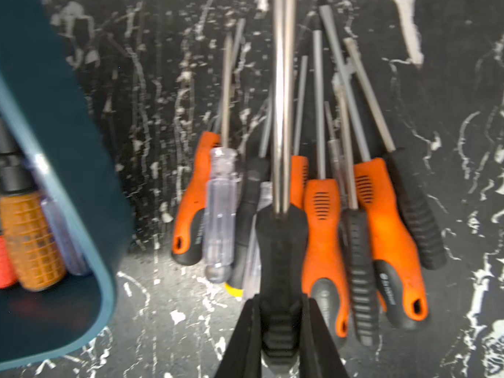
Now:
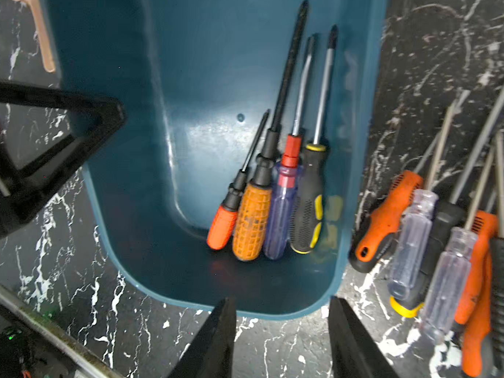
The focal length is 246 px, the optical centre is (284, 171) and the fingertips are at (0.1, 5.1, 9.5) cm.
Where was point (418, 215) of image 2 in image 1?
[219, 179]
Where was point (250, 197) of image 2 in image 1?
[3, 210]
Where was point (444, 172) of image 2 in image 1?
[251, 123]
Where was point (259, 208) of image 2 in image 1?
[23, 220]
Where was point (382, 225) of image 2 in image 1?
[189, 203]
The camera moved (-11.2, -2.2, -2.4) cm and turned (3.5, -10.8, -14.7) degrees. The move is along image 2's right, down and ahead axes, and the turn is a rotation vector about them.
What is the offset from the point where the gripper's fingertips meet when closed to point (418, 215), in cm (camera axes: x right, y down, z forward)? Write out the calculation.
Same point in image 1: (219, 179)
Lens distortion: small
Without the rotation = (219, 179) rotated by (-3.5, 10.8, 14.7) degrees = (264, 183)
Shift in x = 264 - 418 = -154 px
Pixels from centre = 264 - 284 = -20 px
Depth = (focal length * move right - pixels from centre * move ahead) / shift = (246 * (-11.2) - (-20) * (-2.4)) / (-154) = (-2755.2 - 48) / (-154) = -2803.2 / (-154) = 18.2 cm
Right of the camera ≈ 10.0 cm
Down from the camera ≈ 3.1 cm
Offset = (right, down, depth) - fingertips = (10.0, 3.1, 18.2) - (0.1, 5.1, 9.5) = (9.9, -2.0, 8.7) cm
Between the fingers? no
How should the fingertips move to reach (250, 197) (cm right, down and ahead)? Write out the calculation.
Same point in image 1: (3, 210)
Lens distortion: small
Without the rotation = (3, 210) rotated by (-3.5, 10.8, 14.7) degrees = (89, 162)
Shift in x = 89 - 250 = -161 px
Pixels from centre = 89 - 284 = -195 px
Depth = (focal length * move right - pixels from centre * move ahead) / shift = (246 * (-11.2) - (-195) * (-2.4)) / (-161) = (-2755.2 - 468) / (-161) = -3223.2 / (-161) = 20.0 cm
Right of the camera = (x - centre x) * depth / focal length = (250 - 284) * 20.0 / 246 = -2.8 cm
Down from the camera = (y - centre y) * depth / focal length = (197 - 171) * 20.0 / 246 = 2.1 cm
Offset = (right, down, depth) - fingertips = (-2.8, 2.1, 20.0) - (0.1, 5.1, 9.5) = (-2.9, -3.0, 10.5) cm
Between the fingers? no
